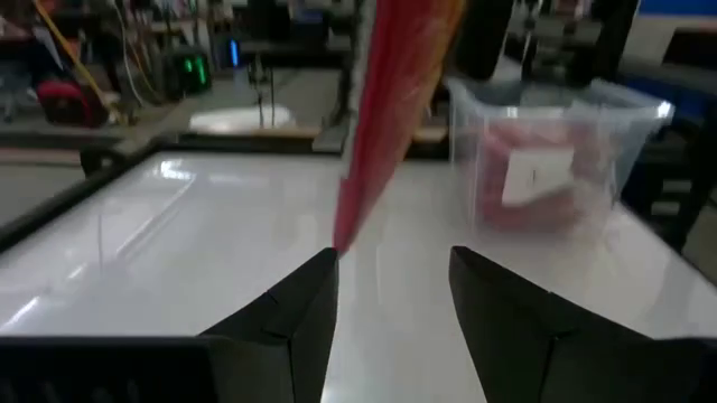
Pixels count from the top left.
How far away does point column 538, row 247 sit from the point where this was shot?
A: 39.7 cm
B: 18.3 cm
A
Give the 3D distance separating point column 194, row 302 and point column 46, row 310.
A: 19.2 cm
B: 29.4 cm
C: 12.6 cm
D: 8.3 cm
C
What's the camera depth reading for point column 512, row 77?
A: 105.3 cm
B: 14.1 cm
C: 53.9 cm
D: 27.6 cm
C
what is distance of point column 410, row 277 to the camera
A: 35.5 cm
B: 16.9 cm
A
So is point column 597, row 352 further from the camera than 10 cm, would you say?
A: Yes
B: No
B
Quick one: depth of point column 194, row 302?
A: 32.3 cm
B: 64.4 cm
A
